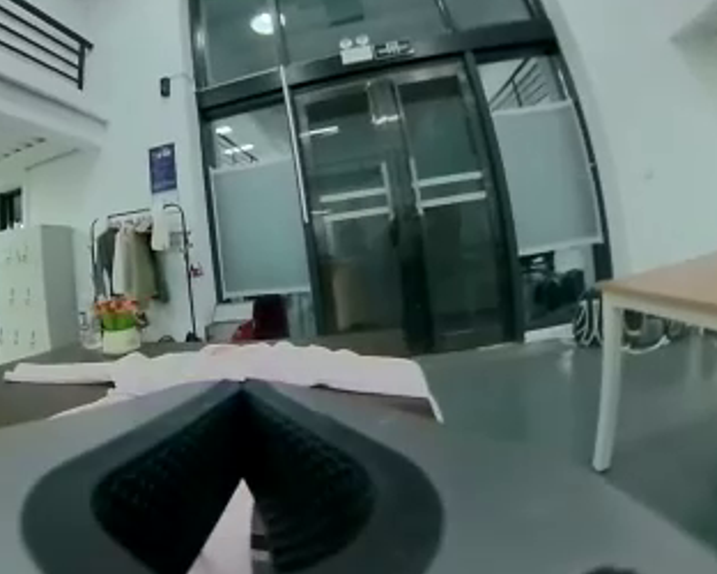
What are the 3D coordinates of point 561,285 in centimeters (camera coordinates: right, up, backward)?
(177.6, -4.2, -306.3)

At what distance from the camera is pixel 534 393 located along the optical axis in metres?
2.151

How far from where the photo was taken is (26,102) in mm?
1613

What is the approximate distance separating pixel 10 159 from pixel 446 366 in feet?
16.785

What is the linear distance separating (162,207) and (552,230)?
3.303 m

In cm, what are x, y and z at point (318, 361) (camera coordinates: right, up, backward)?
(-8.7, -17.3, -81.2)

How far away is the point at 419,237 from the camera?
9.684 feet

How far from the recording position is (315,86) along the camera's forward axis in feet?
9.090

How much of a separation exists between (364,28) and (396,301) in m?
2.510

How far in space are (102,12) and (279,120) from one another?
102.15 inches

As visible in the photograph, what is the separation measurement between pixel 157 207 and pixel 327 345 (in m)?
2.241

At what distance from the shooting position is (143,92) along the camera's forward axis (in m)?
2.502

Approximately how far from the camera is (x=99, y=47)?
241.4 cm

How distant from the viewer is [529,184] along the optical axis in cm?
291.0

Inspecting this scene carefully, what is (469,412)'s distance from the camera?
206.4 cm

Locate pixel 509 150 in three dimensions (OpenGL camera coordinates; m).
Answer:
(1.330, 1.090, -2.867)

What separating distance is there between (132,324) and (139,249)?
170.6cm

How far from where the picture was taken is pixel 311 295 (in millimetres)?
3011
